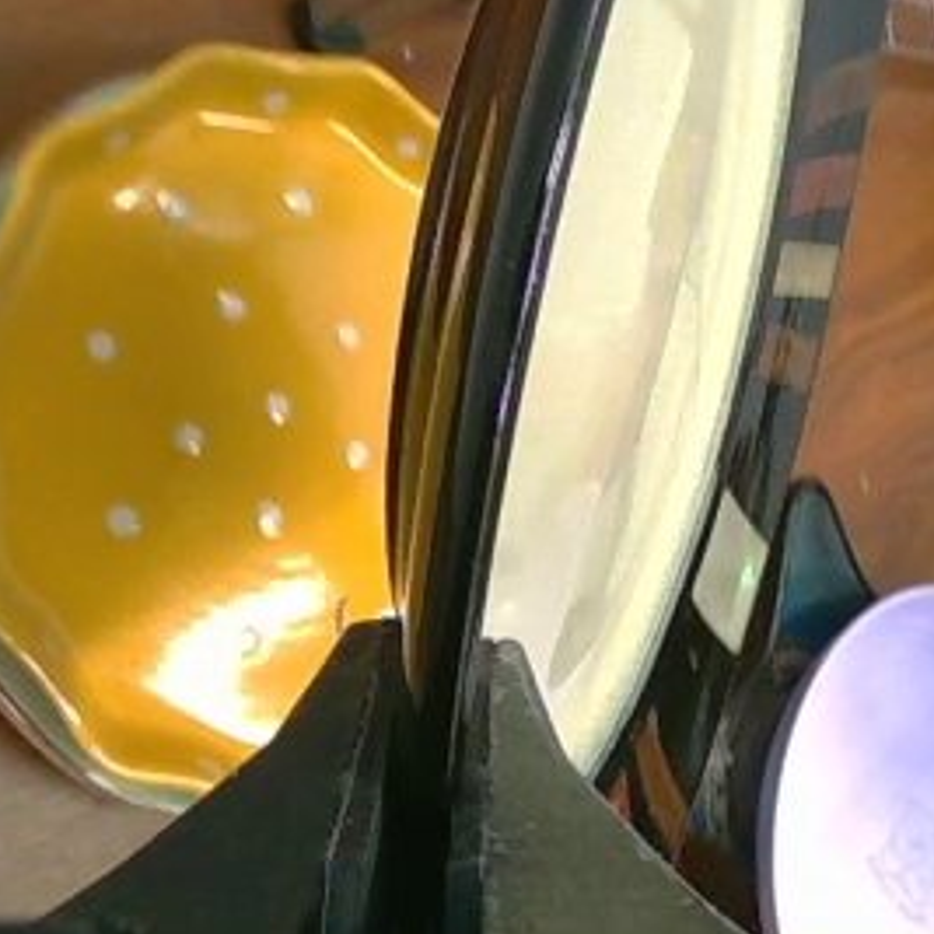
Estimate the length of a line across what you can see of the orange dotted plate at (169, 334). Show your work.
Actual size ~ 17.7 cm
Opposite edges: (130, 792), (201, 51)
Apparent size = sqrt((201 - 130)**2 + (792 - 51)**2) = 744 px
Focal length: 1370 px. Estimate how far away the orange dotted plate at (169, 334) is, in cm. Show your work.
Distance from the camera = focal length * actual size / apparent size = 1370 * 17.7 / 744 = 32.6 cm
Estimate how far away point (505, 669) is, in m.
0.125
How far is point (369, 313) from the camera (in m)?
0.378
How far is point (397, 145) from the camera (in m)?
0.379
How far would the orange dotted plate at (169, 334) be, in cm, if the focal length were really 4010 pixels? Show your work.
Distance from the camera = focal length * actual size / apparent size = 4010 * 17.7 / 744 = 95.4 cm
